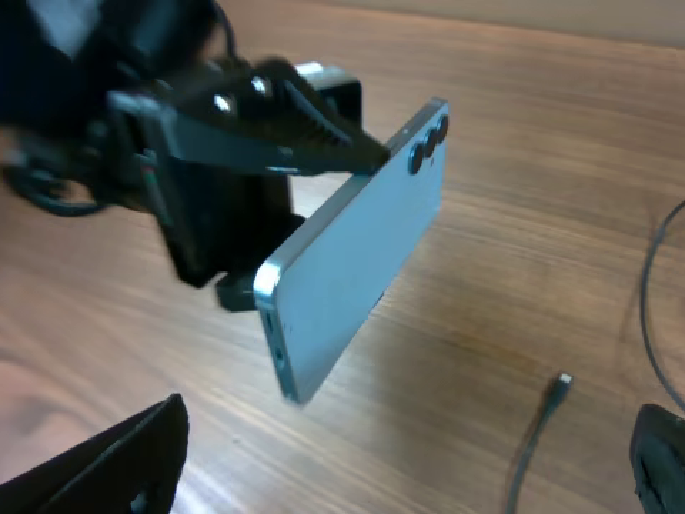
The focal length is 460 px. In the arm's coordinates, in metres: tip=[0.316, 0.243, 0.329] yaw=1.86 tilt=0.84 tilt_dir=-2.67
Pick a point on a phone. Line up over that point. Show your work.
Phone: at (326, 273)
Where the gripper would land: (489, 442)
Offset right in the picture: about -0.038 m
Offset up in the picture: about 0.051 m
Picture right, in the arm's axes = (cos(yaw), sin(yaw)) = (cos(1.86), sin(1.86)) = (-0.285, 0.958)
Picture up, in the arm's axes = (-sin(yaw), cos(yaw)) = (-0.958, -0.285)
Move = offset right * picture right + offset up * picture up = -0.038 * (-0.285, 0.958) + 0.051 * (-0.958, -0.285) = (-0.038, -0.051) m
Target = tip + move = (0.316, 0.243) + (-0.038, -0.051) = (0.278, 0.192) m
Distance to move = sqrt((-0.038)^2 + (-0.051)^2) = 0.064 m
Lined up before moving (within 0.02 m)? 0.064 >= 0.02, so no
